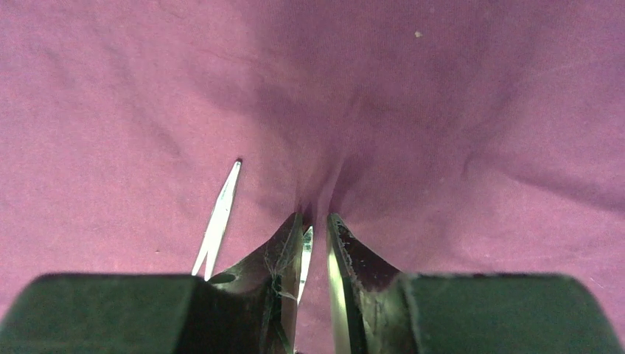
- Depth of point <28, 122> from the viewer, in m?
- Close to 0.130 meters.
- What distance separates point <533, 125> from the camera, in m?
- It's roughly 0.125 meters from the lens.
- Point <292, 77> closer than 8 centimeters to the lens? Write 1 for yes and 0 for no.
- 0
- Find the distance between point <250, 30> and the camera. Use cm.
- Looks like 11.1 centimeters.
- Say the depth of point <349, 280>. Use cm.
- The depth is 7.4 centimeters.
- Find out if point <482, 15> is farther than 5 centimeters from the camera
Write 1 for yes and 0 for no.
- 1
